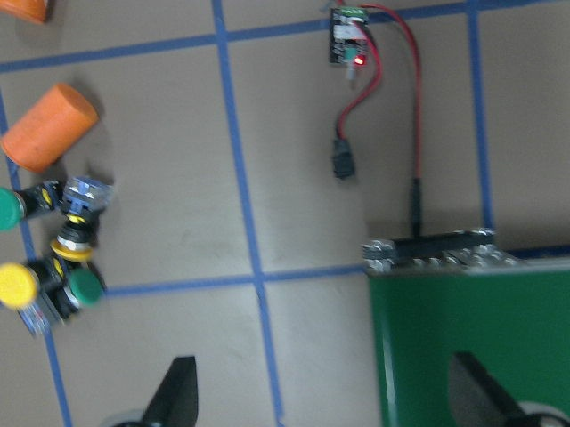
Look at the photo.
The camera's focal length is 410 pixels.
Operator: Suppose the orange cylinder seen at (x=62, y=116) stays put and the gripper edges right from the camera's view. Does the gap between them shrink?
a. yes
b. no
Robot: b
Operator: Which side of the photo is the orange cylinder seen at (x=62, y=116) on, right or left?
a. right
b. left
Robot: b
